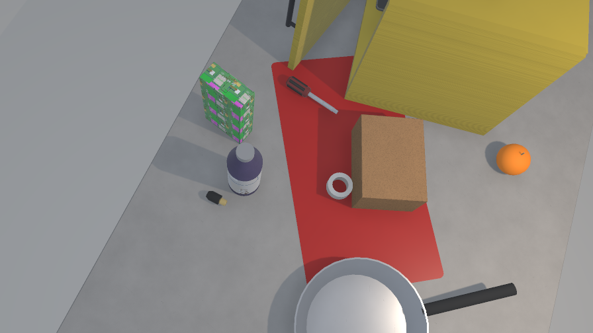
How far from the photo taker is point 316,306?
0.877 metres

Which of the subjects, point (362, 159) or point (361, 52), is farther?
point (361, 52)

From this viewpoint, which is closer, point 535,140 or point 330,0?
point 330,0

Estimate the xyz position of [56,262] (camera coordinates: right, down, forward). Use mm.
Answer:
(-749, 301, 1500)

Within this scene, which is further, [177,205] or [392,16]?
[177,205]

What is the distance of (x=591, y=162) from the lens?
6.006ft

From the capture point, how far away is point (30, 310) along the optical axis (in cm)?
144.9

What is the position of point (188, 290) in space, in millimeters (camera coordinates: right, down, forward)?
(-194, 224, 865)

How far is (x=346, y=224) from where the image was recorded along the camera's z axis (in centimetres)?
93.6

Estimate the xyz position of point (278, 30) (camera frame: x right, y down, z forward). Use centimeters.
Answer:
(-3.9, -29.9, 105.5)

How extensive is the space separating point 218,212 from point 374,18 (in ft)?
1.813

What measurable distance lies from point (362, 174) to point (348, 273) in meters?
0.190

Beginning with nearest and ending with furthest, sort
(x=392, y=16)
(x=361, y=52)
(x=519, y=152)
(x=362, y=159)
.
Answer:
(x=392, y=16) → (x=362, y=159) → (x=519, y=152) → (x=361, y=52)

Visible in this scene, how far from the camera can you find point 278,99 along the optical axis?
1.003m

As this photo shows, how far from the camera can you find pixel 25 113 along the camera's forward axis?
1637 mm

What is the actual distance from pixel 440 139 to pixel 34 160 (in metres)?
1.307

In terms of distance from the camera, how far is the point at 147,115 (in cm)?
168.4

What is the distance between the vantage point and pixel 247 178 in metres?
0.820

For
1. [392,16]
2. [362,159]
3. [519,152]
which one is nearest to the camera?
[392,16]

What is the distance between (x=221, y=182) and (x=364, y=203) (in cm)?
27.8

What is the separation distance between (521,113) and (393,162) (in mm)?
373

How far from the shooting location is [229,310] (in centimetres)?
86.3

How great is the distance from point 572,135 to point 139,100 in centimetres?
133.8
